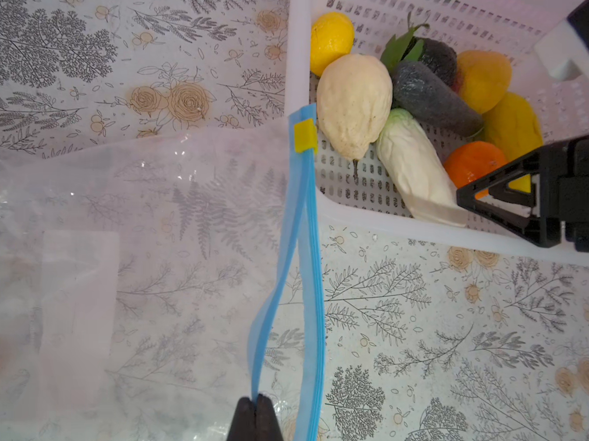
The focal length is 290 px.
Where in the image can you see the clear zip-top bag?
(75, 242)

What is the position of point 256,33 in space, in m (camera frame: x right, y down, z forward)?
(-0.046, -0.198, 0.349)

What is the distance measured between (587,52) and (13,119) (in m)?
0.424

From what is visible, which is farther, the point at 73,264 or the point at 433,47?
the point at 433,47

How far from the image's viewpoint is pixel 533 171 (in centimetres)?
23.1

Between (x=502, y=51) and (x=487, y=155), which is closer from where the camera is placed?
(x=487, y=155)

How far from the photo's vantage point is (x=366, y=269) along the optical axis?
315 millimetres

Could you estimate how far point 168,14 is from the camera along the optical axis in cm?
31.6

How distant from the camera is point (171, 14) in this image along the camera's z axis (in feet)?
1.041

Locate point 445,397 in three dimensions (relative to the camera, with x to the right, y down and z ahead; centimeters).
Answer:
(15.0, 16.8, 30.8)

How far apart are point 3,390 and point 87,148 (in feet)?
0.631

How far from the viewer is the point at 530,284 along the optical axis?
0.387 meters

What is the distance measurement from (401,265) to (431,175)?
90 millimetres

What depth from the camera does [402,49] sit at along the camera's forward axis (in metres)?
0.326

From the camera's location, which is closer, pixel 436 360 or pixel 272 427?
pixel 272 427

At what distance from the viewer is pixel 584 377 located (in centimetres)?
37.8

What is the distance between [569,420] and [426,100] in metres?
0.363

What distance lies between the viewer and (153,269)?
0.242 meters
